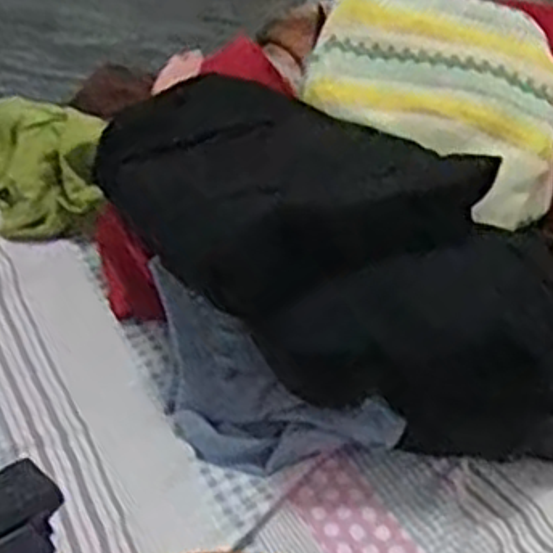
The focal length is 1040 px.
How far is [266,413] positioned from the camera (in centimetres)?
65.7

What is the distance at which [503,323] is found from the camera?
66.4 cm

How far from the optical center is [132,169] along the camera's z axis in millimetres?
753

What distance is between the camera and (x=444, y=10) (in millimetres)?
805

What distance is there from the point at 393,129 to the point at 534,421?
234mm

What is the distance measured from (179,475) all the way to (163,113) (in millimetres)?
267

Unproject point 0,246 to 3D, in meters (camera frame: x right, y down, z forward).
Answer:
(-0.212, -0.023, 0.784)

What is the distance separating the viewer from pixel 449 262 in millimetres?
650

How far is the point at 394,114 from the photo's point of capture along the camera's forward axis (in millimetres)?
777

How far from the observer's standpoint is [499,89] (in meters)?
0.768

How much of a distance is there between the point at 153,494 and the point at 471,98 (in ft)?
1.213

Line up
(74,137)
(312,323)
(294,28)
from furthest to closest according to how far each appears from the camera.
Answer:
(294,28), (74,137), (312,323)

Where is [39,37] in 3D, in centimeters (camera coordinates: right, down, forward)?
(-62.5, -63.0, 267.7)

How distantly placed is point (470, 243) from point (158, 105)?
250mm

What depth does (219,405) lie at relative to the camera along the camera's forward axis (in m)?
0.662

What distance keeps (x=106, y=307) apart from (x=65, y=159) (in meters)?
0.125

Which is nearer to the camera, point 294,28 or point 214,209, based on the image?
point 214,209

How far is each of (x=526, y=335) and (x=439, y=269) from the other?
7.4 centimetres

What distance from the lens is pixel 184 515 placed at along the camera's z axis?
1.994 ft

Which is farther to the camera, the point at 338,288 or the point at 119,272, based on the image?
the point at 119,272

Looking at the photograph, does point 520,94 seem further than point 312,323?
Yes

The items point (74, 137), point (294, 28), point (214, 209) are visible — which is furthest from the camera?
point (294, 28)

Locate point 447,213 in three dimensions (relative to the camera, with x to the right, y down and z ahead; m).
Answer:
(0.106, -0.040, 0.654)
